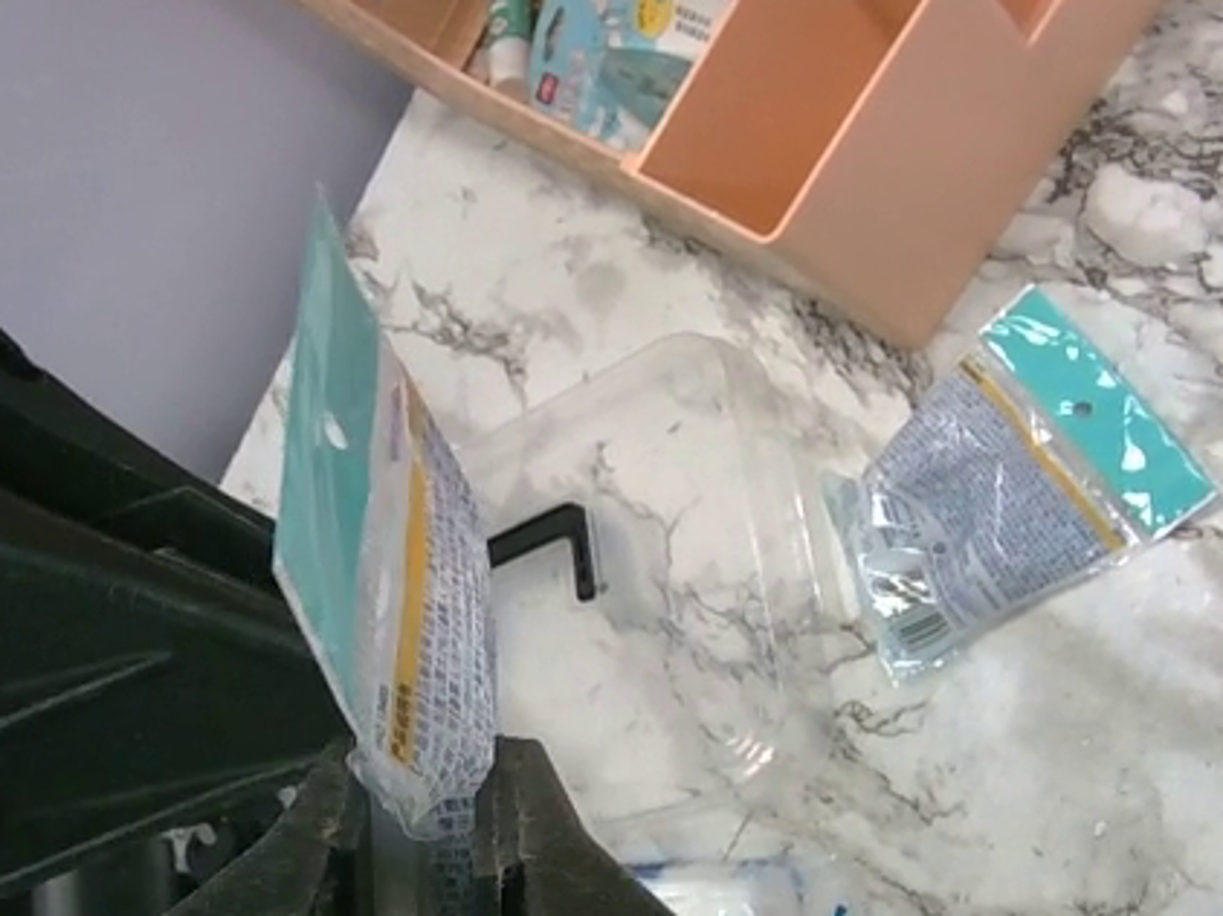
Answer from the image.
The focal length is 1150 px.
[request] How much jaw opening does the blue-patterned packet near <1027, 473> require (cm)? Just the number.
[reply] 9.2
